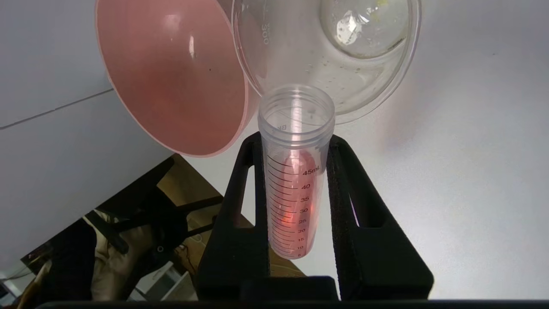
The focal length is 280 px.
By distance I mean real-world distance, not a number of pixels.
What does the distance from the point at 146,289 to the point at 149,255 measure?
57.53 inches

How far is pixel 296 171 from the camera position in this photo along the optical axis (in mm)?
118

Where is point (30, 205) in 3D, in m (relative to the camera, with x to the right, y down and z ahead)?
(-0.395, 0.087, 0.449)

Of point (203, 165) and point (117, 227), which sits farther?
point (117, 227)

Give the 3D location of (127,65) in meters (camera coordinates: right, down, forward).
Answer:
(-0.132, -0.079, 0.251)

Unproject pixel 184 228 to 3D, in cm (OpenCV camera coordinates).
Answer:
(-37.2, 32.2, 117.4)

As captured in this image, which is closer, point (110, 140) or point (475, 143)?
point (475, 143)

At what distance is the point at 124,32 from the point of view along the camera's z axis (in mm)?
237

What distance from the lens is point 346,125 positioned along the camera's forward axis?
245 millimetres

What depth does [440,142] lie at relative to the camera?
0.213 meters

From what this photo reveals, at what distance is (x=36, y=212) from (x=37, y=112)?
25.2 centimetres

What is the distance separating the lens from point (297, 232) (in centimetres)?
14.4

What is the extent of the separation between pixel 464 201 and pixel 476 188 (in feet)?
0.051

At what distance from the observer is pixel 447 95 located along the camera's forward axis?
19.6cm

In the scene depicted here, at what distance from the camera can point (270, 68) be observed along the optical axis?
10.16 inches

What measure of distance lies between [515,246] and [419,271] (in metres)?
0.232

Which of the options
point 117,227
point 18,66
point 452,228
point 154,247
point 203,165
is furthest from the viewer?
point 154,247

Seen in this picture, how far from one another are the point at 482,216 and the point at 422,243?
61mm

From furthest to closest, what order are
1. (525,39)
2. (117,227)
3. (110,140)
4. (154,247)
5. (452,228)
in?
(154,247)
(117,227)
(110,140)
(452,228)
(525,39)

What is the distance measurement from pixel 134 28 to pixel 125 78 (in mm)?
45

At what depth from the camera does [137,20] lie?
0.236 m

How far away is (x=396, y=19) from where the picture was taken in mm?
187

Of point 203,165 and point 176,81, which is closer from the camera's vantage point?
point 176,81
